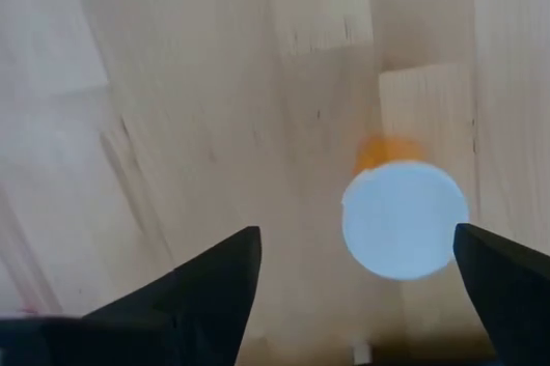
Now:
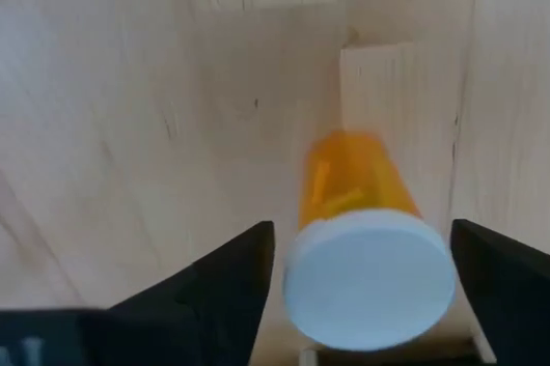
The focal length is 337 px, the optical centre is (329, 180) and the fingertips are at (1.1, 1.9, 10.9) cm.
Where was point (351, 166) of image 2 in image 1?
[388, 158]
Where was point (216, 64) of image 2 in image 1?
[290, 90]
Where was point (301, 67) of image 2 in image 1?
[350, 89]
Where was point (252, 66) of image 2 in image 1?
[315, 90]
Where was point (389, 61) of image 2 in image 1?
[416, 80]
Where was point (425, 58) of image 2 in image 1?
[443, 76]
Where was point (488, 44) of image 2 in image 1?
[491, 60]
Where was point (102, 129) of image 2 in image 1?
[212, 139]
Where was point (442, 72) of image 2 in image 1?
[457, 85]
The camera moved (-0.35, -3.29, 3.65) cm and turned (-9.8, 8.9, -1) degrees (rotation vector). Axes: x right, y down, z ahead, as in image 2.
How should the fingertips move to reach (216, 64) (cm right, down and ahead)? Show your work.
Same point in image 1: (290, 90)
Lens distortion: small
Corrected for the turn = (290, 90) rotated by (9.8, -8.9, 1) degrees = (233, 19)
Shift in y = 19 - 64 = -45 px
Pixels from centre = 19 - 180 = -161 px
Depth = (focal length · move down - pixels from centre · move ahead) / shift = (337 · (-3.29) - (-161) · 3.65) / (-45) = (-1108.73 - (-587.65)) / (-45) = -521.08 / (-45) = 11.6 cm
Right of the camera = (x - centre x) · depth / focal length = (216 - 329) · 11.6 / 337 = -3.9 cm
Down from the camera = (y - centre y) · depth / focal length = (64 - 180) · 11.6 / 337 = -4.0 cm
Offset = (right, down, depth) - fingertips = (-3.9, -4.0, 11.6) - (1.1, 1.9, 10.9) = (-5.0, -5.9, 0.7) cm
Between the fingers? no
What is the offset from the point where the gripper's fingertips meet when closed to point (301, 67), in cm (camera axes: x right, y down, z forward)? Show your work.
Same point in image 1: (350, 89)
Lens distortion: small
Corrected for the turn = (350, 89) rotated by (9.8, -8.9, 1) degrees = (299, 23)
Shift in y = 23 - 67 = -44 px
Pixels from centre = 23 - 180 = -157 px
Depth = (focal length · move down - pixels from centre · move ahead) / shift = (337 · (-3.29) - (-157) · 3.65) / (-44) = (-1108.73 - (-573.05)) / (-44) = -535.68 / (-44) = 12.2 cm
Right of the camera = (x - centre x) · depth / focal length = (301 - 329) · 12.2 / 337 = -1.0 cm
Down from the camera = (y - centre y) · depth / focal length = (67 - 180) · 12.2 / 337 = -4.1 cm
Offset = (right, down, depth) - fingertips = (-1.0, -4.1, 12.2) - (1.1, 1.9, 10.9) = (-2.1, -6.0, 1.3) cm
Between the fingers? no
